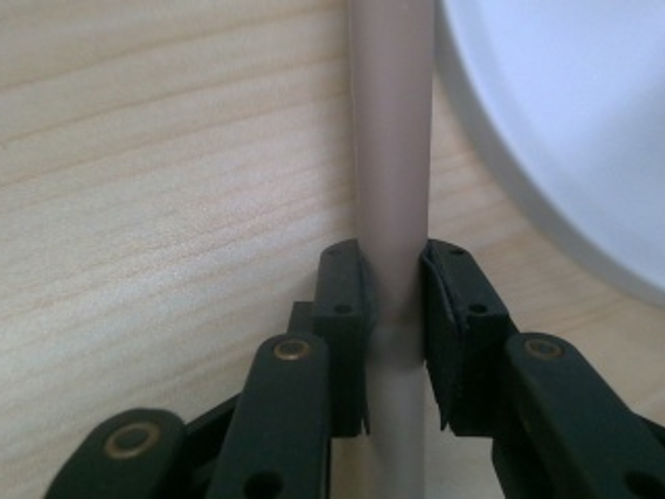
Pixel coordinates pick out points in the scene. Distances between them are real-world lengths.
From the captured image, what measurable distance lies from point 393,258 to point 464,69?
63 millimetres

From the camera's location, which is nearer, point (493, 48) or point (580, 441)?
point (580, 441)

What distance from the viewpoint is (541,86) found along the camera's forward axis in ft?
0.412

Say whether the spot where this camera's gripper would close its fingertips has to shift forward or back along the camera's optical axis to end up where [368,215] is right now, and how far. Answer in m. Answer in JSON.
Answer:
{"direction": "back", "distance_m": 0.019}

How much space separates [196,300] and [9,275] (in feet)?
0.132

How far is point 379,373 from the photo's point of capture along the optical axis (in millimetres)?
95

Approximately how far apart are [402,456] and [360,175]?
60 millimetres

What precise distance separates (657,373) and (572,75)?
93 mm

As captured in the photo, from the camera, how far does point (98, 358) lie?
10.3 centimetres

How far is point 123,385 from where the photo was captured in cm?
10.3

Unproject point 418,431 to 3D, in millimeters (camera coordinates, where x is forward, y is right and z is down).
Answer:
(96, 19, 39)

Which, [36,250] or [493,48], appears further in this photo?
[493,48]

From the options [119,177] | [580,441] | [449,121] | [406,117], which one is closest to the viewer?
[580,441]

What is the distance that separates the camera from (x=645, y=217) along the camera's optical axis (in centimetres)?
12.7

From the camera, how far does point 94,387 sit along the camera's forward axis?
10.2 centimetres

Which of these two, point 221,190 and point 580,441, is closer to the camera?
point 580,441

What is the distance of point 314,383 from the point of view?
0.202 ft

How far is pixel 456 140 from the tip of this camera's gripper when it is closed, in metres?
0.047

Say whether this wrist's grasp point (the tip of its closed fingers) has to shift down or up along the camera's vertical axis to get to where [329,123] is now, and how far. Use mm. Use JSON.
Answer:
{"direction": "up", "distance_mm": 41}

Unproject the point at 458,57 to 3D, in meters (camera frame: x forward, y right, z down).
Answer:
(0.122, 0.035, -0.053)

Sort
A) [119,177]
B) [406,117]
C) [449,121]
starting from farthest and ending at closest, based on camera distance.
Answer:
[449,121]
[119,177]
[406,117]

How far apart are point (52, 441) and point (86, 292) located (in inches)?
1.29

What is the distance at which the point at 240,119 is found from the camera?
11.7cm

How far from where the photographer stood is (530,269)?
129 mm

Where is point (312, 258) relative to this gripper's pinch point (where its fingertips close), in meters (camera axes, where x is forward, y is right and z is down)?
(0.004, -0.019, -0.004)

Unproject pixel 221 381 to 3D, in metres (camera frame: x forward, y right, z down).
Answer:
(0.107, -0.026, 0.031)

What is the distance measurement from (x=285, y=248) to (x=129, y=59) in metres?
0.061
